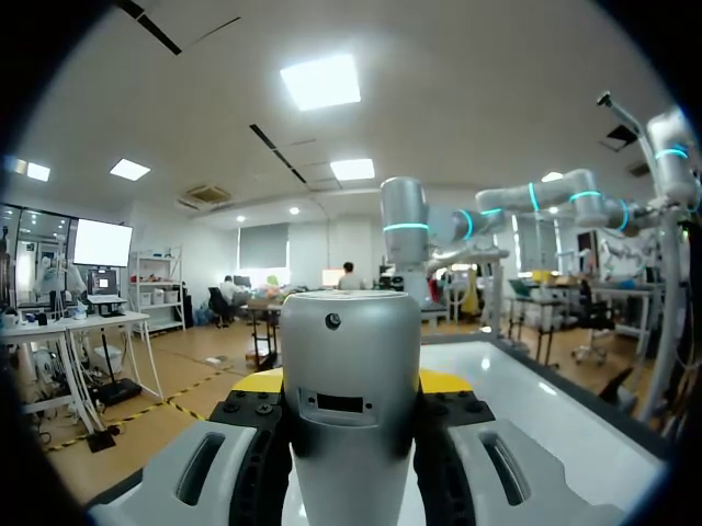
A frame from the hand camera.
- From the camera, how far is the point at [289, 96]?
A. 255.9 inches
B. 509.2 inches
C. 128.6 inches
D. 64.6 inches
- D.
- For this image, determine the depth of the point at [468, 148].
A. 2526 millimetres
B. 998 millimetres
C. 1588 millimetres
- A.
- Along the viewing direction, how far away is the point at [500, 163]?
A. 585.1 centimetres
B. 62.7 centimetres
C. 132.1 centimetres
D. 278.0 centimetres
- D.
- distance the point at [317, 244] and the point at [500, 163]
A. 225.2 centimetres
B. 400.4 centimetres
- B.
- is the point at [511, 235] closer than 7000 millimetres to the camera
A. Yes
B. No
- A.
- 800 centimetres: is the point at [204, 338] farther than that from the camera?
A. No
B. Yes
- A.
